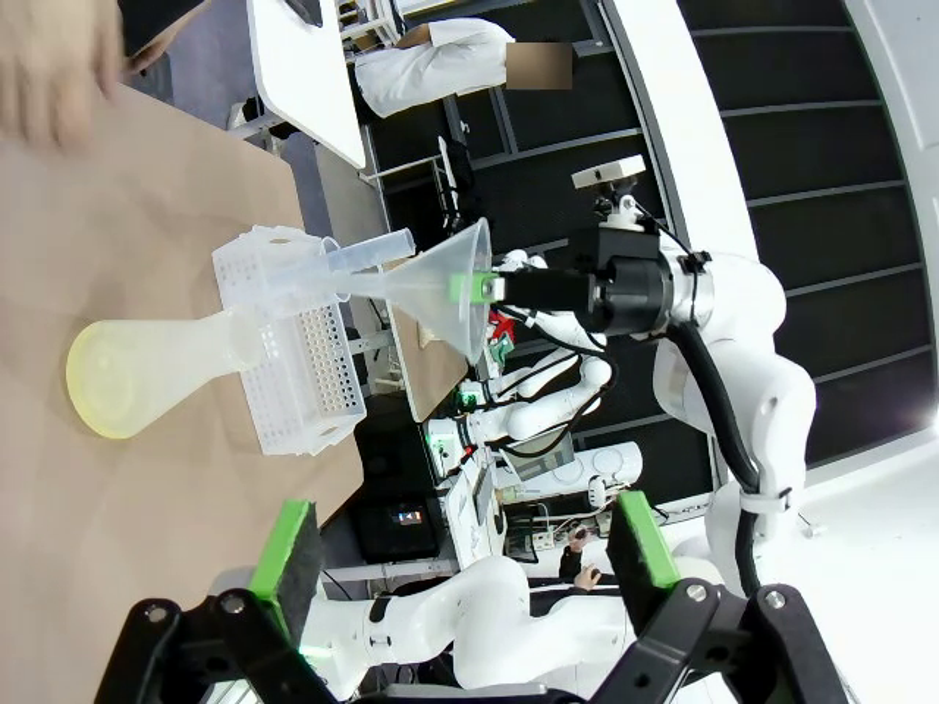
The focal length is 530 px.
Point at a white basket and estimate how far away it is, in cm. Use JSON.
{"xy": [311, 336], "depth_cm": 85.1}
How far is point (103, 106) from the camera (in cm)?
41.8
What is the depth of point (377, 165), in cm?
468.9
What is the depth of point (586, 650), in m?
0.660
